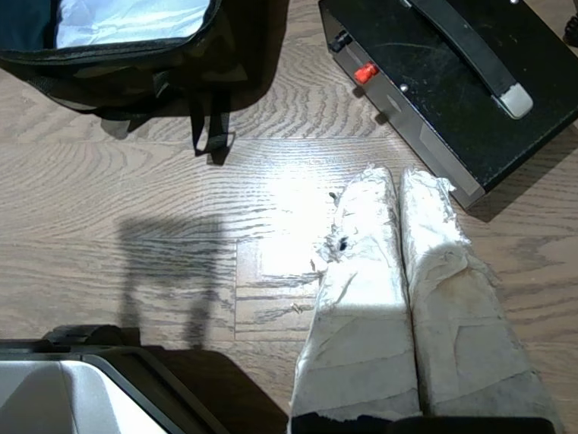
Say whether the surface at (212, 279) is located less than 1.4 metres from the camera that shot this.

Yes.

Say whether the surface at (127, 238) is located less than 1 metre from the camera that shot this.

Yes.

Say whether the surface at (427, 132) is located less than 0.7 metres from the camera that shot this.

Yes.

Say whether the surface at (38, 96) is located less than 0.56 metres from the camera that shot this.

No.

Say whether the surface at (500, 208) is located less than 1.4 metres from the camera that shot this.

Yes.

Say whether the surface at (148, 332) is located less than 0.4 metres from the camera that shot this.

No.

